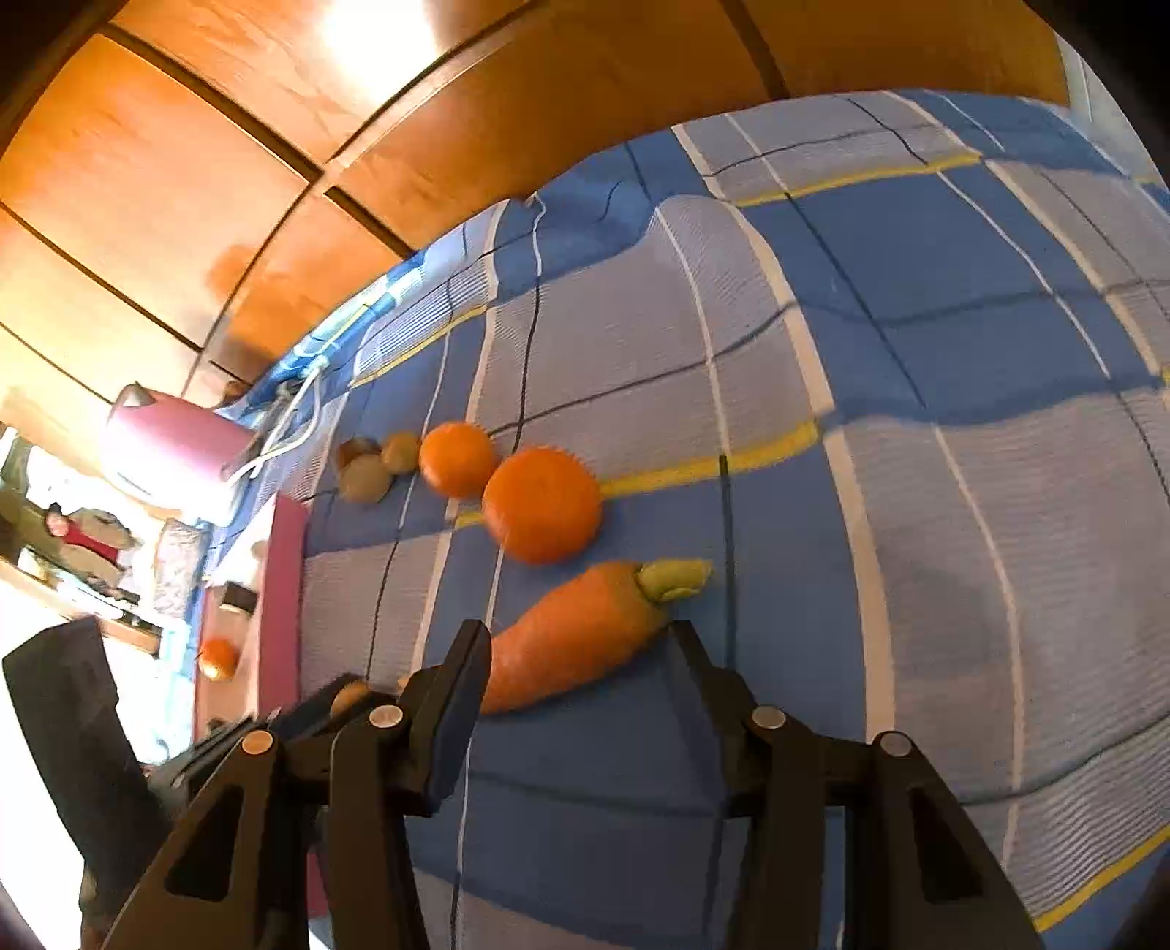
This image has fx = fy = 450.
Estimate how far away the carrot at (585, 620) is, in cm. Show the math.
True size ≈ 2.8 cm
Edges: (563, 583), (614, 669)
Apparent size = √((614 - 563)² + (669 - 583)²) = 100 px
Distance from the camera = focal length × true size / apparent size = 450 × 2.8 / 100 = 12.6 cm
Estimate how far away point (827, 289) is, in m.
0.14
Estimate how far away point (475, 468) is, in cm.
19.3
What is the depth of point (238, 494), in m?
0.47
